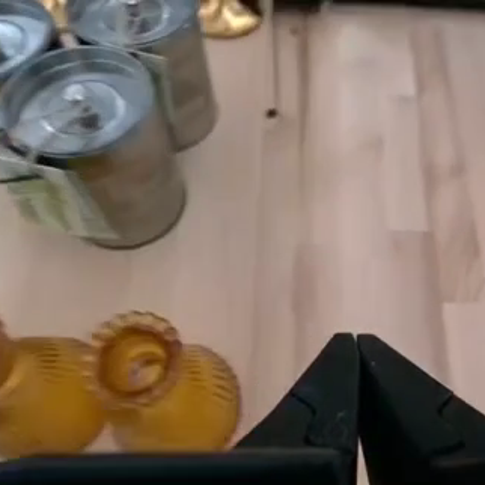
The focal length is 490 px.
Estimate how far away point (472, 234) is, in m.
0.503
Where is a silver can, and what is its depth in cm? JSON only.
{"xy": [86, 127], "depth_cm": 23.7}
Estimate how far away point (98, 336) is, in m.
0.192
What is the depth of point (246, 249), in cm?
31.4
